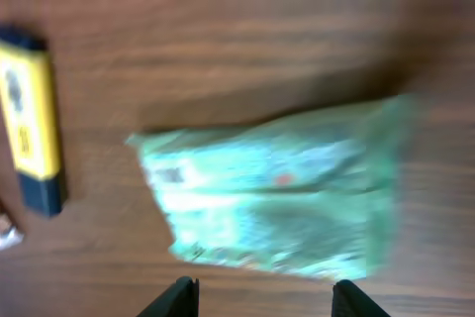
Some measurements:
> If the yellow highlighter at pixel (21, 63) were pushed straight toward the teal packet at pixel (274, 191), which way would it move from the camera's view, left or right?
right
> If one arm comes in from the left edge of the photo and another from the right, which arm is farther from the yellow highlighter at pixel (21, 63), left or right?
right
